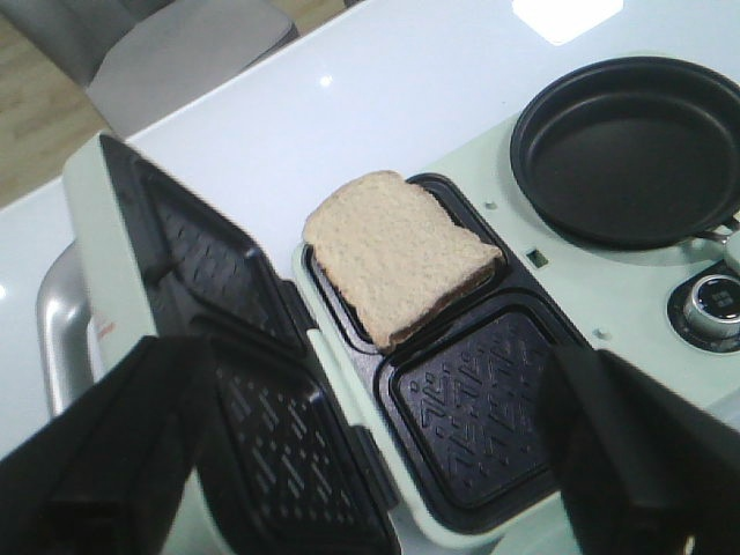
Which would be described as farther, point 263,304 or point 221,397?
point 263,304

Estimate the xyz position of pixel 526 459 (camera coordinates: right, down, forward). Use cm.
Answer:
(9.1, 12.1, 33.3)

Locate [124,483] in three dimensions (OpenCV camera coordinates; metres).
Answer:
(-0.030, 0.028, 0.070)

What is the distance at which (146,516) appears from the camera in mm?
75

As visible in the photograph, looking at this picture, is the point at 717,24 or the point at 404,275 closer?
the point at 404,275

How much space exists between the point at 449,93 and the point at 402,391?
13.10 inches

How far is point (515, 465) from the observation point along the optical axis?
0.333 meters

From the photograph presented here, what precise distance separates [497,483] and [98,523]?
0.988 ft

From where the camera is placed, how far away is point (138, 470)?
7.3 centimetres

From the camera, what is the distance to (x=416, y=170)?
0.538m

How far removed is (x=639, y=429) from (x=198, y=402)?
7.0cm

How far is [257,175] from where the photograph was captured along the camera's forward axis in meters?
0.596

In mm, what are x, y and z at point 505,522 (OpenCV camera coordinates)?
(75, 150, 317)

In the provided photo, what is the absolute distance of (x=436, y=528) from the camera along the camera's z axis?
325 millimetres

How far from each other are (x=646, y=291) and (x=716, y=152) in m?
0.124

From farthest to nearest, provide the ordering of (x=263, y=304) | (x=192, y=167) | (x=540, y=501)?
(x=192, y=167) > (x=263, y=304) > (x=540, y=501)

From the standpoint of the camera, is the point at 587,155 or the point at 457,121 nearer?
the point at 587,155

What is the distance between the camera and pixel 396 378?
0.378 metres

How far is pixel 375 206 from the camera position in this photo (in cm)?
43.4

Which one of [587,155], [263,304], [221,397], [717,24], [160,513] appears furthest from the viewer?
[717,24]

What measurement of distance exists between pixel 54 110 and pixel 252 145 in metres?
1.952

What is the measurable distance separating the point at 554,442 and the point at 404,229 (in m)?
0.321

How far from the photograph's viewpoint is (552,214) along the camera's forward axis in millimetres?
386
